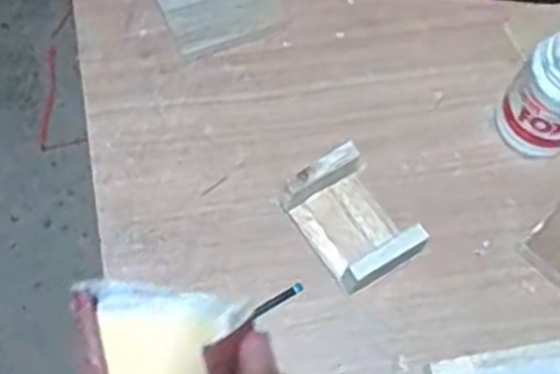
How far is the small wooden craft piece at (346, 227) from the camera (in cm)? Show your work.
Edges: (311, 163), (391, 271)
Actual span ≈ 12.4 cm
Apparent span = √((391 − 311)² + (271 − 163)²) = 134 px
Focal length ≈ 790 px
Distance from the camera = focal length × actual span / apparent span = 790 × 12.4 / 134 = 73.1 cm
